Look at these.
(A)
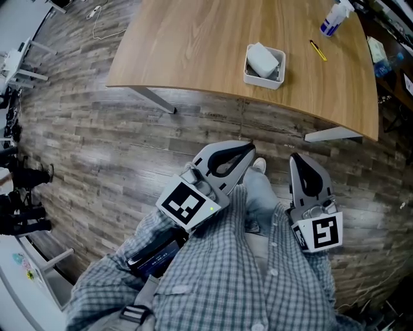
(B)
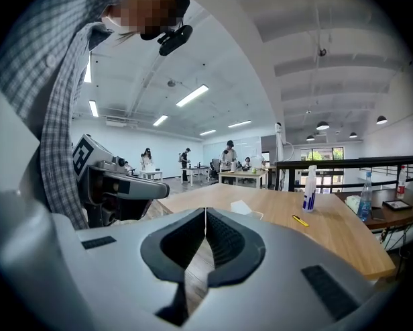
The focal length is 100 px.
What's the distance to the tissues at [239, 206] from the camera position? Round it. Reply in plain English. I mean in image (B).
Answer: Roughly 0.4 meters.
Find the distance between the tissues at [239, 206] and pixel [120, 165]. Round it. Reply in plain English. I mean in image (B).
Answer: Looks like 0.4 meters.
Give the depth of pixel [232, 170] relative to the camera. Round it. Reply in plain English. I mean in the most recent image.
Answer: The camera is 2.5 meters from pixel [232, 170].
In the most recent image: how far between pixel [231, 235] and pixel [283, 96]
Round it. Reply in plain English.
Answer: Roughly 4.9 meters.
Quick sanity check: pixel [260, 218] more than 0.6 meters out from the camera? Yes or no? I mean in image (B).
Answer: no
